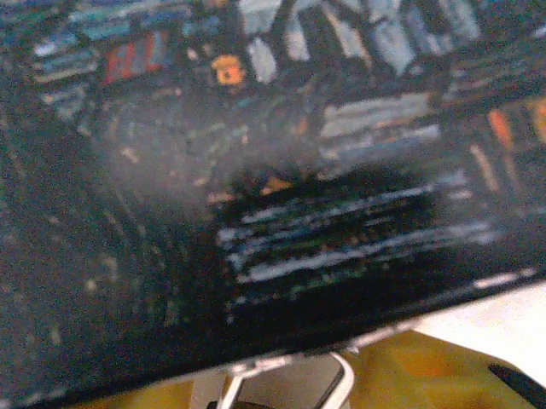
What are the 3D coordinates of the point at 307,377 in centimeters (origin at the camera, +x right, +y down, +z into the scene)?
(1.1, 4.6, 9.1)

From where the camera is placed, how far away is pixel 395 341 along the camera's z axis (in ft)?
0.24

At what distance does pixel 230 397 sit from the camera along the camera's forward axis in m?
0.09

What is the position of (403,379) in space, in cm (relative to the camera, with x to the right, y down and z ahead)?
(2.4, 3.1, 5.9)

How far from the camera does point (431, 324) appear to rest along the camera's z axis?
110mm

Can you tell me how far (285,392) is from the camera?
89 mm

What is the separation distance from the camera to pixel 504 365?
0.06m

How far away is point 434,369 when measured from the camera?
0.232 feet

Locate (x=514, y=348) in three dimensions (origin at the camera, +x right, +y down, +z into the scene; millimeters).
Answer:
(80, 46, 108)

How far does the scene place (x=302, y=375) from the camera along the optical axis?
0.09m

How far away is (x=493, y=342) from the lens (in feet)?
0.36

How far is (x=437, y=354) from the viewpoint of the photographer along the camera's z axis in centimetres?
7.0
